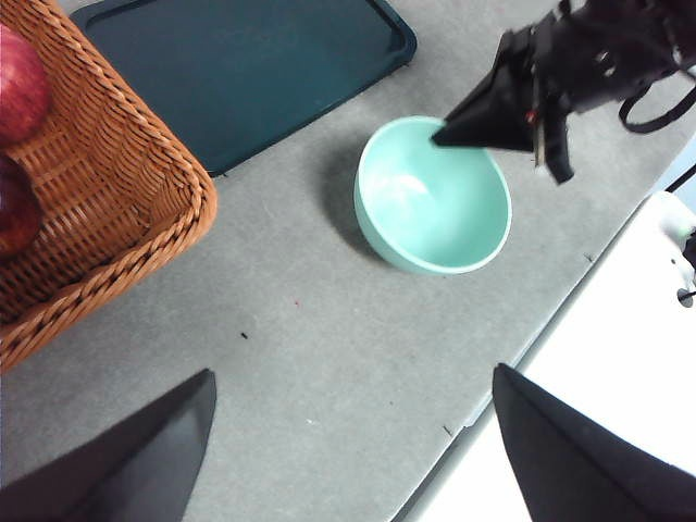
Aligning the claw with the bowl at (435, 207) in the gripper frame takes 0.066 m to the right and 0.032 m down.
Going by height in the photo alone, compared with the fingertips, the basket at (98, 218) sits higher.
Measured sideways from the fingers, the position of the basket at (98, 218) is 0.167 m to the left.
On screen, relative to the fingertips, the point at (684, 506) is lower.
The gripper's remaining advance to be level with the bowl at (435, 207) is 0.302 m.
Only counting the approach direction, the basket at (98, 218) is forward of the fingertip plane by 0.205 m.
